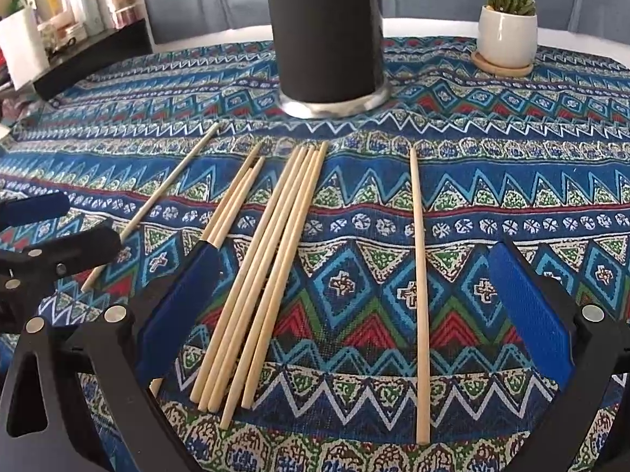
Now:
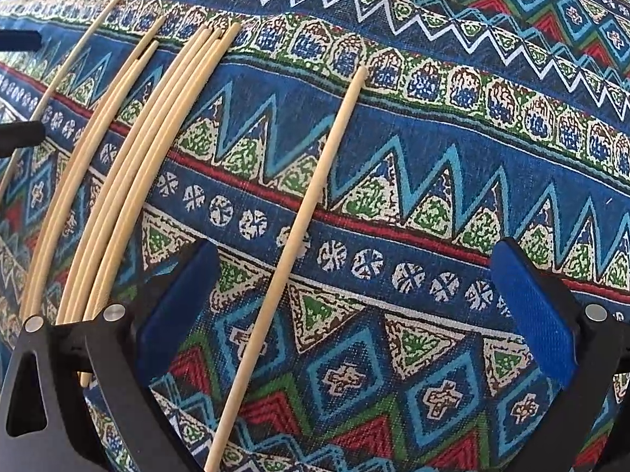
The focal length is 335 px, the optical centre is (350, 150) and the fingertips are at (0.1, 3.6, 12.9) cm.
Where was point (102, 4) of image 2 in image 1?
[189, 142]
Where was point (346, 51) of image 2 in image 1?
[399, 144]
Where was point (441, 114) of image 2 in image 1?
[464, 160]
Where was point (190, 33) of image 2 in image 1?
[288, 151]
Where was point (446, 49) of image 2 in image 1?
[451, 134]
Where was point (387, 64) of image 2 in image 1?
[424, 146]
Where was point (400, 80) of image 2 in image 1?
[435, 152]
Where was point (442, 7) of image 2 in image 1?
[439, 116]
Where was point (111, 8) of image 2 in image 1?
[203, 144]
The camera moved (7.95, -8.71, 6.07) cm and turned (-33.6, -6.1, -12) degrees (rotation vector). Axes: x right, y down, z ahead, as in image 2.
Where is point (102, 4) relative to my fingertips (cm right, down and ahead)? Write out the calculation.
In image 1: (189, 142)
Lens distortion: too large to triangulate
Depth by eye ≈ 17.7 cm
Right of the camera ≈ -18.3 cm
Down from the camera ≈ -10.8 cm
Offset = (right, down, depth) - fingertips = (-18.3, -10.8, 17.7) - (0.1, 3.6, 12.9) = (-18.4, -14.4, 4.8) cm
Is that point where the fingertips would close? no
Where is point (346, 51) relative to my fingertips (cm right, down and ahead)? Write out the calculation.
In image 1: (399, 144)
Lens distortion: small
Corrected for the turn = (399, 144) rotated by (33.6, 6.1, 12) degrees = (475, -64)
Parallax in x = 475 - 346 = 129 px
Pixels from centre = 475 - 350 = 125 px
Depth = (focal length × move right - pixels from centre × move ahead) / parallax = (335 × 7.95 - 125 × 6.07) / 129 = (2663.25 - 758.75) / 129 = 1904.5 / 129 = 14.8 cm
Right of the camera ≈ -0.2 cm
Down from the camera ≈ -4.5 cm
Offset = (right, down, depth) - fingertips = (-0.2, -4.5, 14.8) - (0.1, 3.6, 12.9) = (-0.3, -8.1, 1.9) cm
Is that point where the fingertips would close? no
